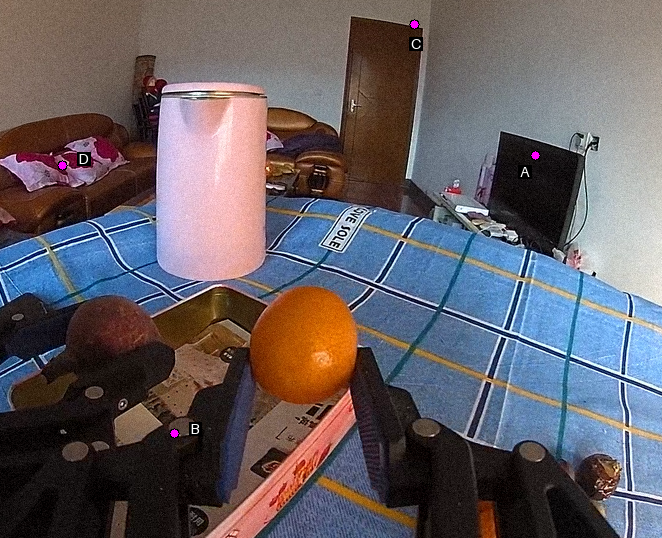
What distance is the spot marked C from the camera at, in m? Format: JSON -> {"answer_m": 3.59}
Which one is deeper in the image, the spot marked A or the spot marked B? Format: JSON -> {"answer": "spot marked A"}
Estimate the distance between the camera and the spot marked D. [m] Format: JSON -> {"answer_m": 1.90}
